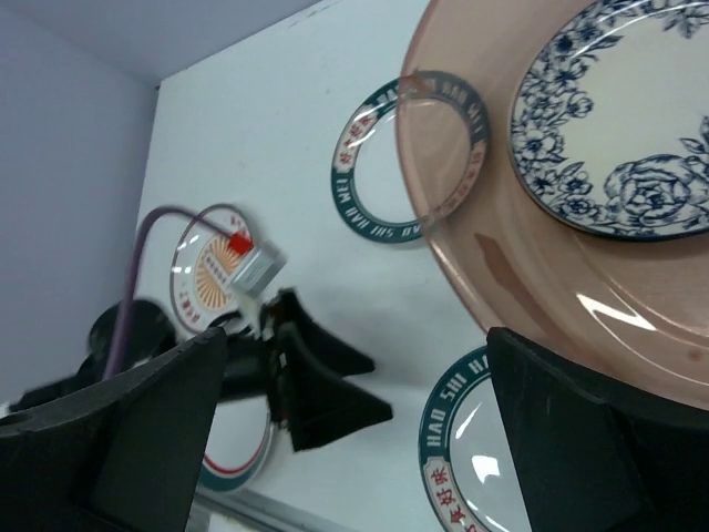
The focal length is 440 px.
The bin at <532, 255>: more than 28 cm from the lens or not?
Yes

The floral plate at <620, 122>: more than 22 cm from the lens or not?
Yes

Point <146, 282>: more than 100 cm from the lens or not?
No

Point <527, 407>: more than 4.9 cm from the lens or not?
Yes

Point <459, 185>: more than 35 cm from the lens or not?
Yes

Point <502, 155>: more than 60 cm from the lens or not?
No

